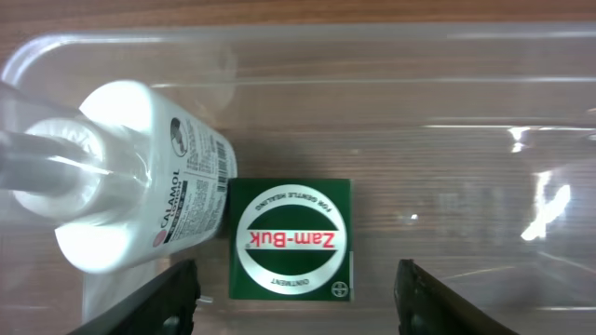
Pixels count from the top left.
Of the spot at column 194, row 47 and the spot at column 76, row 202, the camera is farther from the spot at column 194, row 47.
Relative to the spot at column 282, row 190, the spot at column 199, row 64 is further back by four centimetres.
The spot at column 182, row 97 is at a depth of twenty centimetres.
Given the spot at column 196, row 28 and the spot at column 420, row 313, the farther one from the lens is the spot at column 196, row 28.
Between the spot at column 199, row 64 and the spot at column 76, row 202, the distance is fifteen centimetres.
